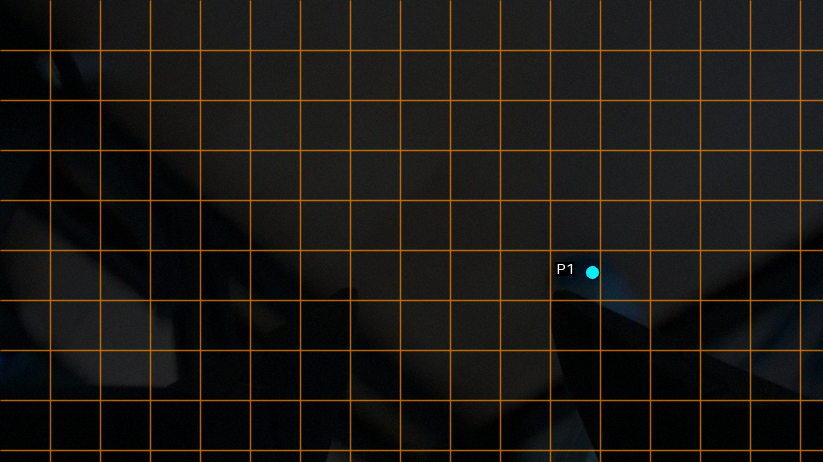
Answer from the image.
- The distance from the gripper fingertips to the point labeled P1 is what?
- 12 cm
